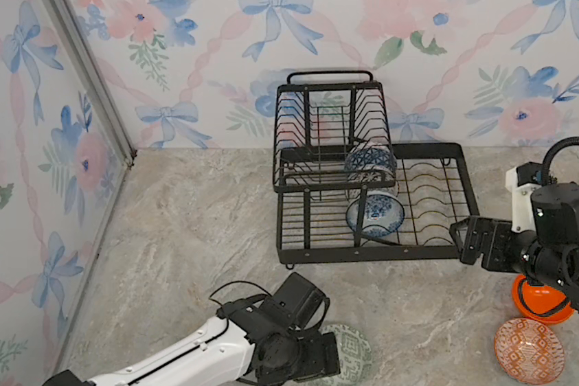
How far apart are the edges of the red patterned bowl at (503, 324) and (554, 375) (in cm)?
11.5
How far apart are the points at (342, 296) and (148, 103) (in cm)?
61.6
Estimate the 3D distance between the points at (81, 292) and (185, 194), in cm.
29.2
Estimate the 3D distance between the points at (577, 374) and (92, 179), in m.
1.05
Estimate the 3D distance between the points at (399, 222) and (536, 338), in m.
0.33
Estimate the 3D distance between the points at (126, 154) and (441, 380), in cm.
88.5
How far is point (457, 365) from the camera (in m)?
0.91
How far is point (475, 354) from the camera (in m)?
0.92
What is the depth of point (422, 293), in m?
1.00
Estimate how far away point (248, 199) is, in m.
1.14
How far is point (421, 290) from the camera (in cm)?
99.7
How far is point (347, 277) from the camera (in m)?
1.01
